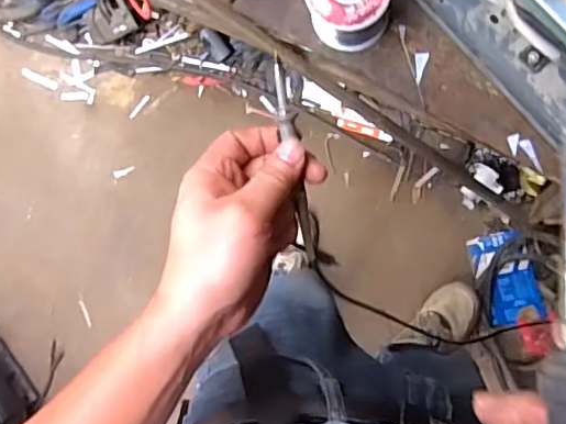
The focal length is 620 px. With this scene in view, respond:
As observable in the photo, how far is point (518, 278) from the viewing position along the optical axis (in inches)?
44.02

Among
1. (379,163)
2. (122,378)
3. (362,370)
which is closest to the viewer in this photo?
(122,378)

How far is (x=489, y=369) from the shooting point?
3.685 feet

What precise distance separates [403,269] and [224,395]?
737 millimetres

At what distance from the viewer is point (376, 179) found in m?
1.175

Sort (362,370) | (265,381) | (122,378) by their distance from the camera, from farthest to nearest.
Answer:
(362,370) → (265,381) → (122,378)

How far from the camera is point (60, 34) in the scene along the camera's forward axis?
1.178 metres

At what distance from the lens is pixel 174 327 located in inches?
13.17

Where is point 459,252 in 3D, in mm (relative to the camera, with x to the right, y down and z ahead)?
(330, 71, 1147)

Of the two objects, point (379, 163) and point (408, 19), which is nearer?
point (408, 19)

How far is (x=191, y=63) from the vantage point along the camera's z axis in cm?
118.1

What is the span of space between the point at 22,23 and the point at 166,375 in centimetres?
105.0

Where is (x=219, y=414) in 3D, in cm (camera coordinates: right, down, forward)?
(-4.4, 14.4, 47.6)

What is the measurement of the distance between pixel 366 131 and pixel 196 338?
876 mm

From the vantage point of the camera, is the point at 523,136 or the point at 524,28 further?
the point at 523,136

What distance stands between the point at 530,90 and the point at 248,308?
10.62 inches

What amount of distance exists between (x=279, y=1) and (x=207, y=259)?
241 mm

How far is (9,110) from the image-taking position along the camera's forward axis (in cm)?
123.2

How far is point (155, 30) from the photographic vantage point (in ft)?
3.795

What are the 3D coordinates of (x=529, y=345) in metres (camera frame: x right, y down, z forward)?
(0.430, 0.228, 1.086)

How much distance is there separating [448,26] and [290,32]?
124mm

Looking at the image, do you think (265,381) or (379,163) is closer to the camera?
(265,381)

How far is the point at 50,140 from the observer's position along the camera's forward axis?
123.9 cm
